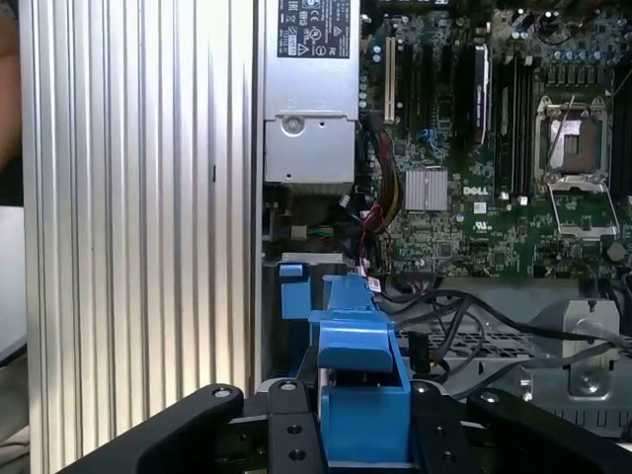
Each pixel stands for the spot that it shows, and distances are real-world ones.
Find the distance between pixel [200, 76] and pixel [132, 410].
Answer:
Roughly 384 millimeters.
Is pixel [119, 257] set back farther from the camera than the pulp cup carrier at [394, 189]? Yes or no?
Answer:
Not in the image.
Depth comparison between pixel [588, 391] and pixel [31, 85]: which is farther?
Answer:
Pixel [31, 85].
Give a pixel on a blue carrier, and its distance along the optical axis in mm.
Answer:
[360, 390], 109 millimeters
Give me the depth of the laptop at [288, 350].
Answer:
No laptop in this image.
